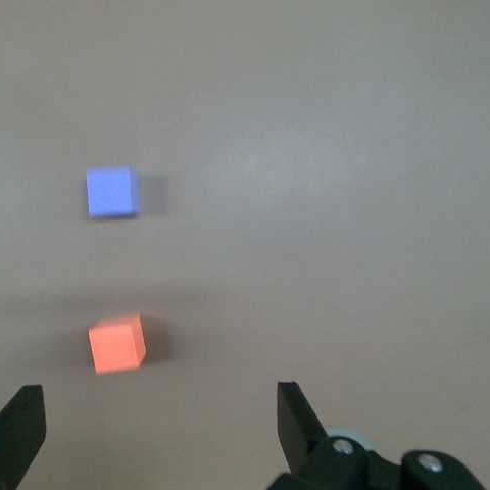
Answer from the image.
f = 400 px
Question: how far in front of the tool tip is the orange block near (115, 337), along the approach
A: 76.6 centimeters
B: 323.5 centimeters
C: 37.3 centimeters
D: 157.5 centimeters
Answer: C

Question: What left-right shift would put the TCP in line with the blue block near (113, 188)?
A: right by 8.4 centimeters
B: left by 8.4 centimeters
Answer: B

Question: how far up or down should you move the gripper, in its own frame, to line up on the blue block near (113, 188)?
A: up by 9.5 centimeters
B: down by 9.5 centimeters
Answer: A

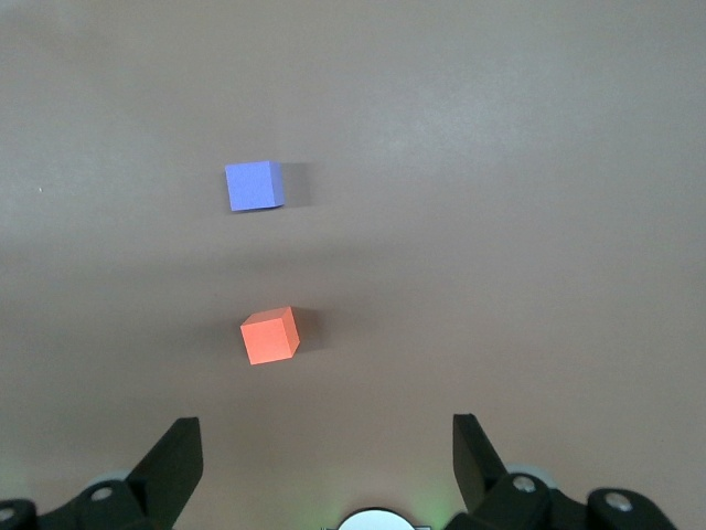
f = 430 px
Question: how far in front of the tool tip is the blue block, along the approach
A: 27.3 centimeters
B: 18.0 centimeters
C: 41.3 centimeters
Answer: C

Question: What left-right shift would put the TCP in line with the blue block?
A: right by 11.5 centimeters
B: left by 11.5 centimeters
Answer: B

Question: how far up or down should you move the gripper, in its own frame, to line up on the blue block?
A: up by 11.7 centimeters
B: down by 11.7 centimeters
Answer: A

